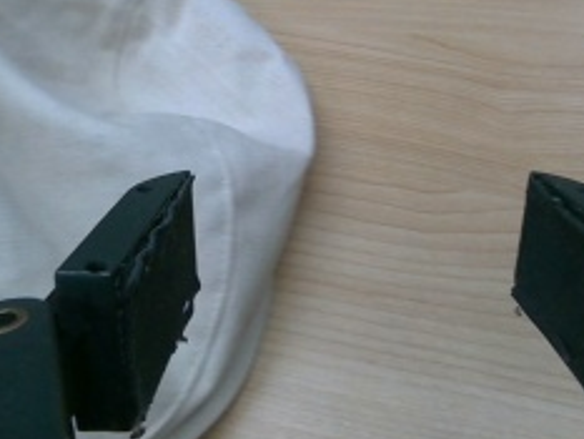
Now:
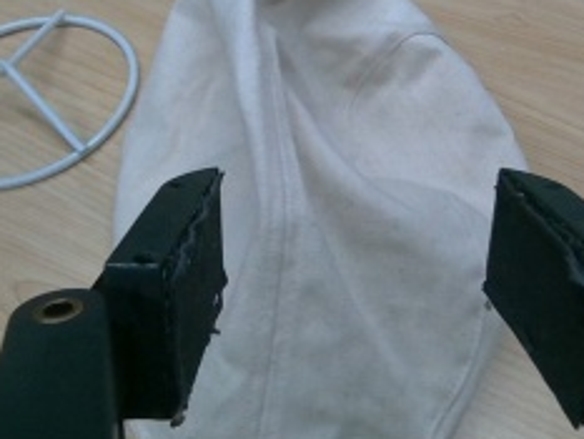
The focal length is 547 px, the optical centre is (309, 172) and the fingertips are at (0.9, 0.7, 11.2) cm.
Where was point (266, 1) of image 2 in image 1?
out of view
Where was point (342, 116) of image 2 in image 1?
[104, 79]
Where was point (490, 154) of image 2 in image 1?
[261, 80]
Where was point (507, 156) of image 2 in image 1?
[280, 78]
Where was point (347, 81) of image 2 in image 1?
[104, 41]
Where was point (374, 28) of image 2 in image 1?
out of view
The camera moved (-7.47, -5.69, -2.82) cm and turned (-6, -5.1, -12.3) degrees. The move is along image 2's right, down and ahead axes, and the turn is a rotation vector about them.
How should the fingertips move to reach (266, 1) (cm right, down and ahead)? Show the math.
In image 1: out of view, so can't triangulate
Estimated depth ≈ 22.8 cm
Right of the camera = (x − centre x) × depth ÷ focal length = (266 − 309) × 22.8 ÷ 547 = -1.8 cm
Down from the camera = (y − centre y) × depth ÷ focal length = (1 − 172) × 22.8 ÷ 547 = -7.1 cm
From the fingertips = (right, down, depth) − fingertips = (-1.8, -7.1, 22.8) − (0.9, 0.7, 11.2) = (-2.7, -7.8, 11.6) cm
Between the fingers? no
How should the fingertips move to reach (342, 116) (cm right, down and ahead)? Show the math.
In image 1: (104, 79)
Lens distortion: small
Without the rotation = (104, 79) rotated by (6, 5.1, 12.3) degrees = (183, -14)
Shift in x = 183 − 342 = -159 px
Pixels from centre = 183 − 309 = -126 px
Depth = (focal length × move right − pixels from centre × move ahead) ÷ shift = (547 × (-7.47) − (-126) × (-2.82)) ÷ (-159) = (-4086.09 − 355.32) ÷ (-159) = -4441.41 ÷ (-159) = 27.9 cm
Right of the camera = (x − centre x) × depth ÷ focal length = (342 − 309) × 27.9 ÷ 547 = 1.7 cm
Down from the camera = (y − centre y) × depth ÷ focal length = (116 − 172) × 27.9 ÷ 547 = -2.9 cm
From the fingertips = (right, down, depth) − fingertips = (1.7, -2.9, 27.9) − (0.9, 0.7, 11.2) = (0.8, -3.6, 16.7) cm
Between the fingers? no
